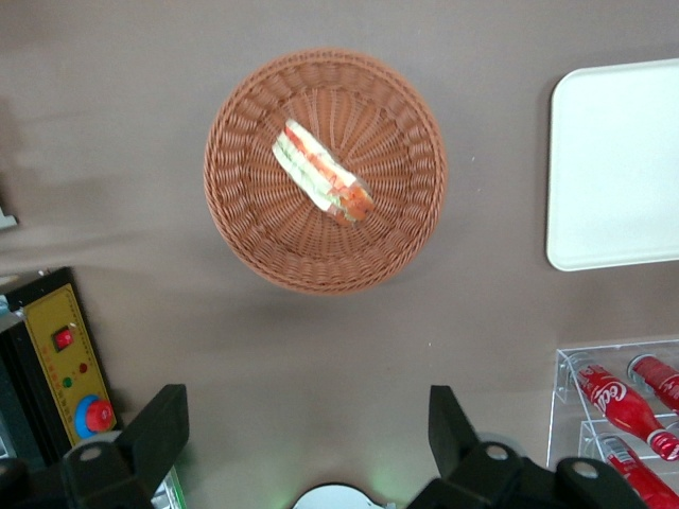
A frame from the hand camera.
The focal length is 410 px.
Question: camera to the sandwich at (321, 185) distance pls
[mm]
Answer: 438 millimetres

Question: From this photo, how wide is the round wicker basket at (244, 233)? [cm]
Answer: 29.2 centimetres

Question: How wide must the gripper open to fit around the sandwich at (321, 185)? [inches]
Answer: 1.9 inches

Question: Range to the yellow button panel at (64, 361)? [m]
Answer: 0.538 metres

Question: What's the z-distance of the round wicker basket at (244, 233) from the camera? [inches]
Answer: 21.0 inches

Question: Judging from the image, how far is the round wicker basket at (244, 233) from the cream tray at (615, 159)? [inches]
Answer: 19.8 inches

